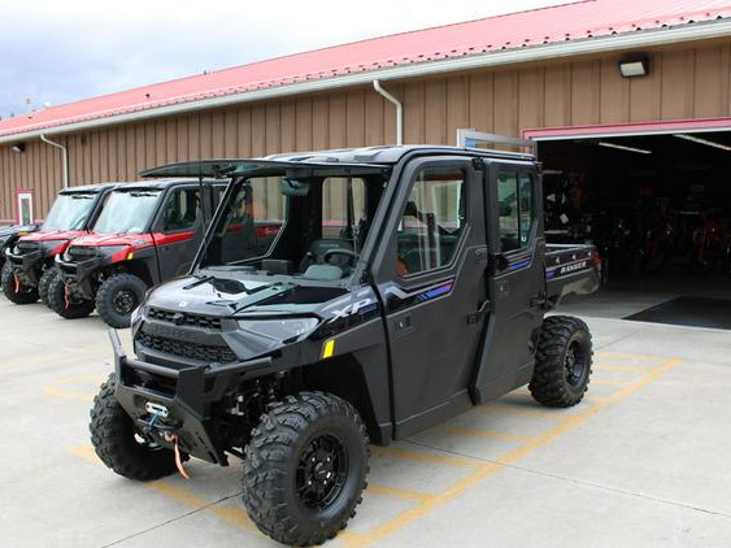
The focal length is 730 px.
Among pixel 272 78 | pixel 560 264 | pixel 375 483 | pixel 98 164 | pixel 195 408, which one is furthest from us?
pixel 98 164

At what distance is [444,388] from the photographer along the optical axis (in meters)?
4.31

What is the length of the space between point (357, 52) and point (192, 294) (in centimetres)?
1259

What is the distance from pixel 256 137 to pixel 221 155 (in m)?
1.01

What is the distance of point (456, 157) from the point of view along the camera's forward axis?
4.47m

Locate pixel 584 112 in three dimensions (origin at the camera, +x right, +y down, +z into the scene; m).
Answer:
(2.92, -2.15, 9.62)

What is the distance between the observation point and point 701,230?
673 inches

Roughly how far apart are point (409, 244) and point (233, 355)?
1.19 metres

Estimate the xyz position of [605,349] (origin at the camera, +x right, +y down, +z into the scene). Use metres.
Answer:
(2.65, 0.84, 7.97)

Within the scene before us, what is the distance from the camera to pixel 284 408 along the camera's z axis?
11.4ft

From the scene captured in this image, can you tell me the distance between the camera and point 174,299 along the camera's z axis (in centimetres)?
399

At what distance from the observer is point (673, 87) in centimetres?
889

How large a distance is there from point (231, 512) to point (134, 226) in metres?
6.99

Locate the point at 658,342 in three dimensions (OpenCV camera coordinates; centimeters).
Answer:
(338, 78, 829)

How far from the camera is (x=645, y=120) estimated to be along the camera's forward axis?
9.13 m

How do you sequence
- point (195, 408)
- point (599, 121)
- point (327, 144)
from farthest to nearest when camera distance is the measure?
point (327, 144) > point (599, 121) > point (195, 408)

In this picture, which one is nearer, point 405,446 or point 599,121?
point 405,446

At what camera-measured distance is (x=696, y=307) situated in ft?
36.3

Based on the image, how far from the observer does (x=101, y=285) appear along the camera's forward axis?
972 cm

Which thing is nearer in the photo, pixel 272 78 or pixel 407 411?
pixel 407 411

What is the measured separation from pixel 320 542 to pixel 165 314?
143 cm

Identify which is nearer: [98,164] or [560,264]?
[560,264]

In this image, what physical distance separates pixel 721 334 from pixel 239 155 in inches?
363
